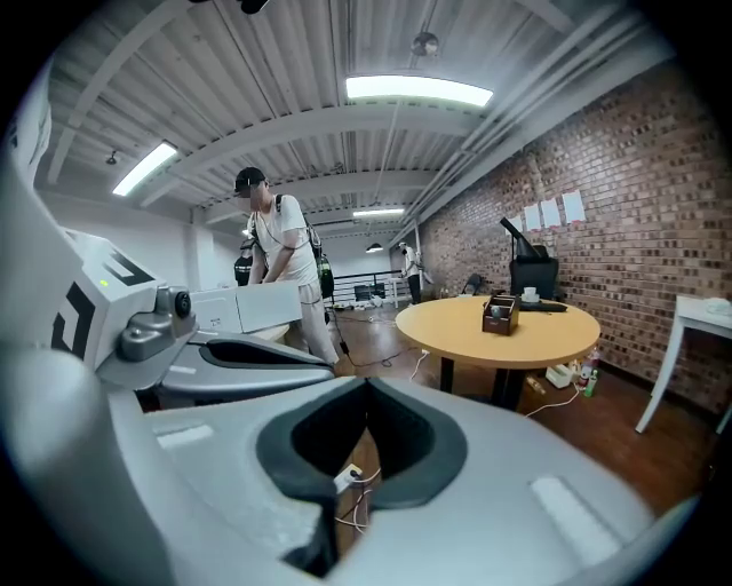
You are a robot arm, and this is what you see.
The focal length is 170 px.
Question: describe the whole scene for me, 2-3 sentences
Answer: It's an indoor space with a corrugated ceiling, strip lights and a brick wall on the right, seen through a fisheye lens with gripper jaws in the foreground. A person in a white shirt and dark cap works at a white box on the left, and another person stands further back. A round wooden table with a dark brown box on it is on the right, with cables on the floor.

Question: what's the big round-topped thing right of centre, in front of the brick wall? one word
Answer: Table

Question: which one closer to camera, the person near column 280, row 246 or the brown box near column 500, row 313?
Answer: the brown box

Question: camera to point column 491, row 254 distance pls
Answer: 233 cm

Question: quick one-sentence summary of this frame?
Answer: A wrist-camera view past a grey gripper into a room with a brick wall, a round wooden table and a person in a cap leaning over a white box.

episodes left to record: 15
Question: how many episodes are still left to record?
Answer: There are 15 episodes left to record.

